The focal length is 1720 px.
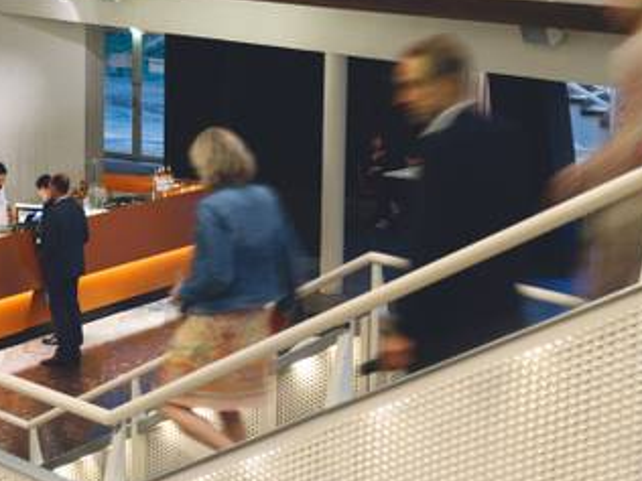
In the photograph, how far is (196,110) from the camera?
73.8ft

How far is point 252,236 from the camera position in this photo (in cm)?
581

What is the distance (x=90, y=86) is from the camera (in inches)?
882

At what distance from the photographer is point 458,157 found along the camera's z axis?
15.5 feet

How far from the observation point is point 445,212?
4.73 m

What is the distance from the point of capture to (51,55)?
2216 cm

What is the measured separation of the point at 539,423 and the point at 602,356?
22 centimetres

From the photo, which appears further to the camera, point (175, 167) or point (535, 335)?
point (175, 167)

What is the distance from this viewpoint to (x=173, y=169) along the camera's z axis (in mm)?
22673

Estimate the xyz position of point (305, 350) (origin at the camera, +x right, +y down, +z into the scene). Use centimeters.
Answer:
(-6, 41, 658)

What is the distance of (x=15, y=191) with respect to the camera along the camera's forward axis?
2283 centimetres

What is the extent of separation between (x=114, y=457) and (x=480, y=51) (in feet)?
34.4

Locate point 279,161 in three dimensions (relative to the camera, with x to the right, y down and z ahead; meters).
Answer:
(-0.52, -0.98, 21.42)

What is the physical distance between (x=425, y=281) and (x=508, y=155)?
981 millimetres

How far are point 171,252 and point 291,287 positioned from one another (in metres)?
10.5

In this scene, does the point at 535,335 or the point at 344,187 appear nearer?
the point at 535,335

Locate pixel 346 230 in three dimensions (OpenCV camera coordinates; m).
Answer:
(0.27, -0.11, 19.04)

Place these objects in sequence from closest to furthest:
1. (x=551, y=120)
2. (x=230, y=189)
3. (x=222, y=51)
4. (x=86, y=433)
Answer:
(x=230, y=189) → (x=86, y=433) → (x=551, y=120) → (x=222, y=51)

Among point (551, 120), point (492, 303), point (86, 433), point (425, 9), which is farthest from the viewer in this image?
point (551, 120)

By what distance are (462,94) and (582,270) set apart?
58 cm

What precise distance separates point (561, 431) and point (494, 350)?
0.22 metres

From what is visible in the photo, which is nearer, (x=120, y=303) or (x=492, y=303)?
(x=492, y=303)

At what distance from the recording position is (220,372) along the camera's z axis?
4.45 m
